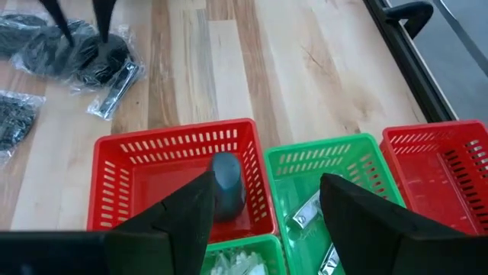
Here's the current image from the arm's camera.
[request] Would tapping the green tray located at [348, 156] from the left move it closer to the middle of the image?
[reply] no
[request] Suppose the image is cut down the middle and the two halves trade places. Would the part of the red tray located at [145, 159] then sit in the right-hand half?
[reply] yes
